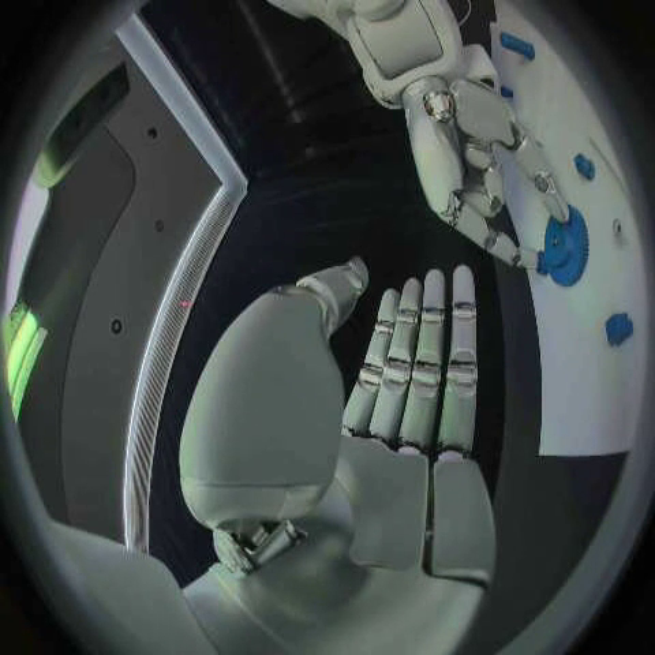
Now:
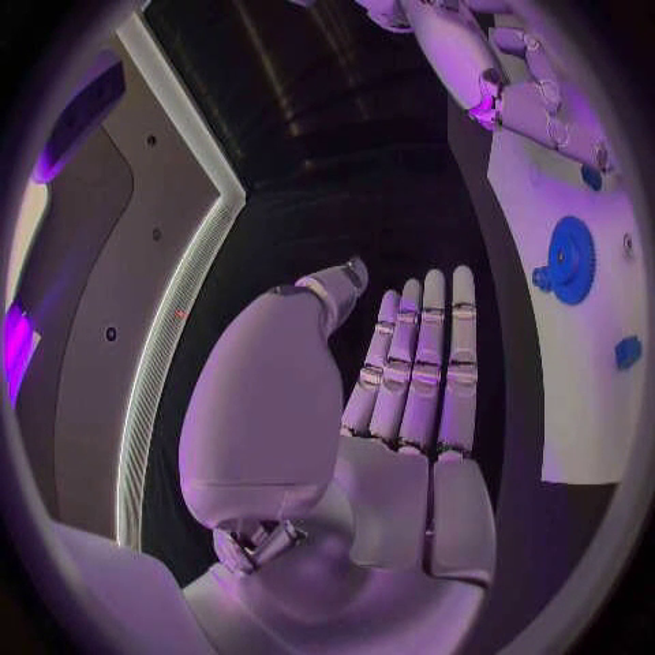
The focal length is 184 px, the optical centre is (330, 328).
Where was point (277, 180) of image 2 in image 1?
[279, 168]
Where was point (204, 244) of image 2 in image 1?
[206, 234]
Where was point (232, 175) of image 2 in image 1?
[233, 163]
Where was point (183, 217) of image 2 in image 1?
[185, 208]
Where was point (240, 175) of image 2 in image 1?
[242, 163]
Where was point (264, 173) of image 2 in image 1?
[265, 162]
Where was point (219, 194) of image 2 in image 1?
[220, 183]
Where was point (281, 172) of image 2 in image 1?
[283, 160]
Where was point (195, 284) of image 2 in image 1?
[199, 274]
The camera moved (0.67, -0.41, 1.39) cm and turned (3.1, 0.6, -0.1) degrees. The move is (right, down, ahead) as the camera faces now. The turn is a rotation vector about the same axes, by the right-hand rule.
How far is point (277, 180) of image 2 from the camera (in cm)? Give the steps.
Match in image 1: (279, 168)
Lens distortion: too large to triangulate
Depth by eye ≈ 139.8 cm
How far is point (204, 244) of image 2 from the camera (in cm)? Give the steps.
Match in image 1: (206, 234)
Lens distortion: too large to triangulate
Depth by eye ≈ 108.9 cm
